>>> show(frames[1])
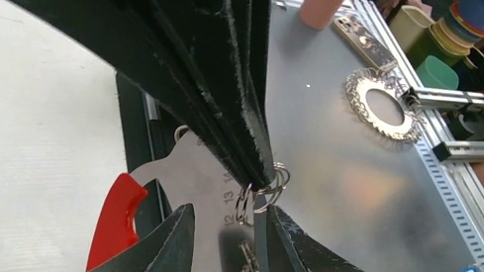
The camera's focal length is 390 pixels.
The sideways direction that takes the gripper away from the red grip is right.
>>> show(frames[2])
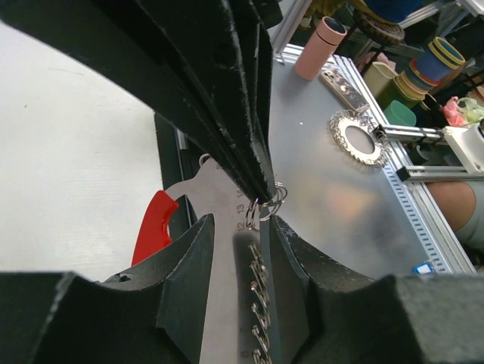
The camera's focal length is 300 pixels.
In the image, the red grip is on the left.
